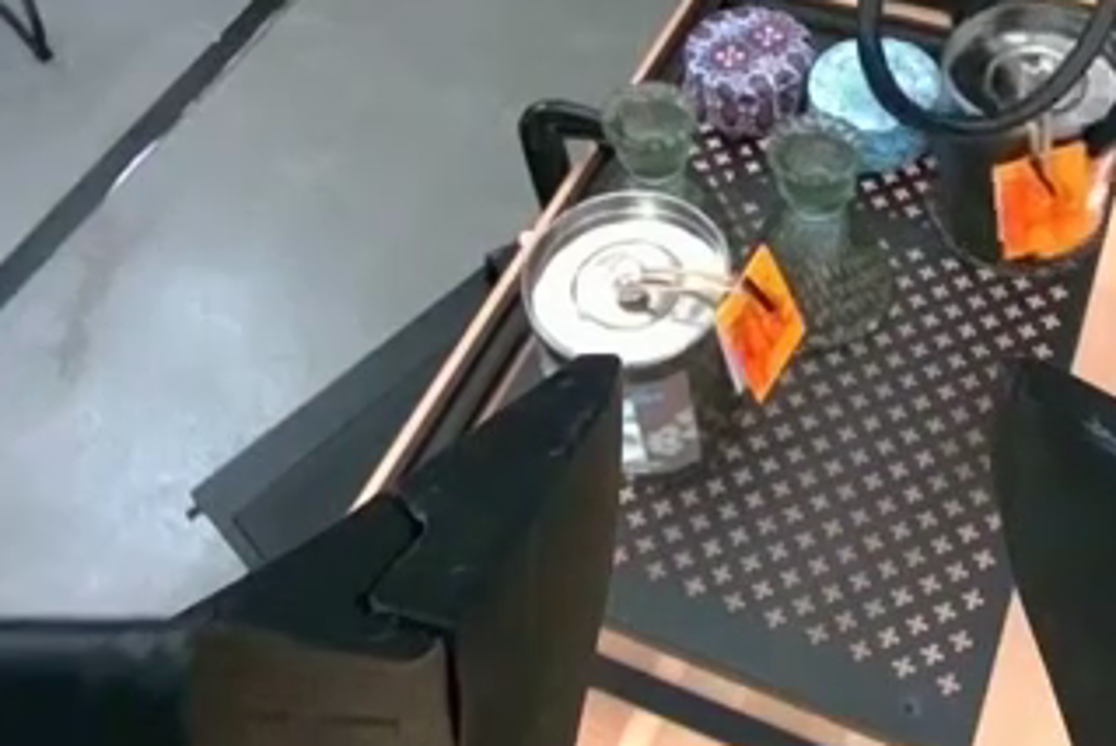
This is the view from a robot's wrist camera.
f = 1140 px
Could you estimate how far the purple-speckled holder @ <746, 54> is from the camera?
(A) 116.5 cm
(B) 79.6 cm
(C) 54.5 cm
(D) 170.4 cm
Answer:
C
In this image, is the purple-speckled holder @ <746, 54> narrower than 10 cm?
(A) No
(B) Yes
Answer:
B
